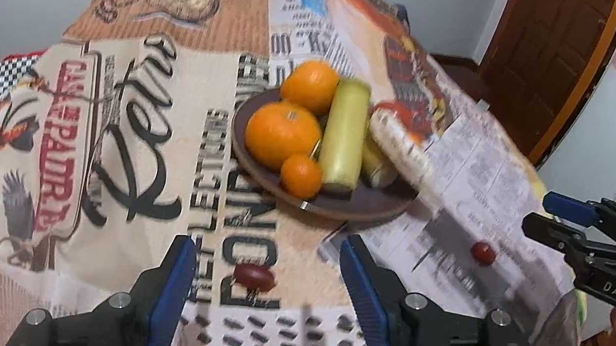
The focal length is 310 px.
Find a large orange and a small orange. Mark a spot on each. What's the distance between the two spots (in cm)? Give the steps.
Large orange: at (281, 129), depth ≈ 24.1 cm
Small orange: at (300, 173), depth ≈ 21.9 cm
Gap in the image plane ≈ 3.7 cm
Depth gap = 24.1 − 21.9 = 2.2 cm
Total distance = √(gap in the image plane² + depth gap²) = √(3.7² + 2.2²) = 4.3 cm
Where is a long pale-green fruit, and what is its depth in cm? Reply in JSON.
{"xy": [338, 155], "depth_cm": 23.9}
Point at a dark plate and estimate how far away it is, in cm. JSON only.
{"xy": [366, 204], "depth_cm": 24.7}
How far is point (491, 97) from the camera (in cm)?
166.7
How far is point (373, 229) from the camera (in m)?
0.243
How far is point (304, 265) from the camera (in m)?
0.218
